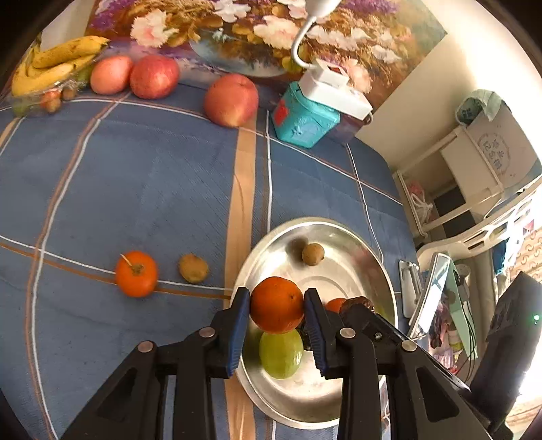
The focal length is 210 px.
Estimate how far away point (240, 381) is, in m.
0.13
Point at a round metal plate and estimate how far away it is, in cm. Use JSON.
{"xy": [338, 227], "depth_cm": 23.9}
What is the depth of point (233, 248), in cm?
19.9
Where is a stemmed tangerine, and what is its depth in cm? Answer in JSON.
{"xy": [136, 273], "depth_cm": 12.5}
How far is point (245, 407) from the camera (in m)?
0.14
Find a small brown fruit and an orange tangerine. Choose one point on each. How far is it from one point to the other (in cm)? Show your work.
Small brown fruit: pixel (193, 268), depth ≈ 15.8 cm
Orange tangerine: pixel (276, 302), depth ≈ 11.0 cm
Offset in the image plane ≈ 6.7 cm
Depth offset = 15.8 - 11.0 = 4.8 cm
Distance = √(offset in the image plane² + depth offset²) = √(6.7² + 4.8²) = 8.2 cm
